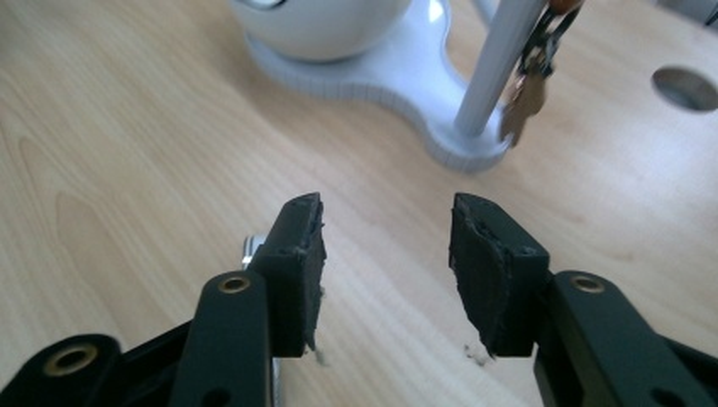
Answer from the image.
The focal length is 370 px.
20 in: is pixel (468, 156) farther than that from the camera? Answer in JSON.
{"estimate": false}
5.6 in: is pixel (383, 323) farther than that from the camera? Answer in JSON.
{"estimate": true}
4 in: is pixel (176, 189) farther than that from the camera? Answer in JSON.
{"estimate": true}
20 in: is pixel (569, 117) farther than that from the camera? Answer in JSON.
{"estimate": false}
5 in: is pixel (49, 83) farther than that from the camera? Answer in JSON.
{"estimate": true}
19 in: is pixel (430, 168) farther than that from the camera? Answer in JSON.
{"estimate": false}
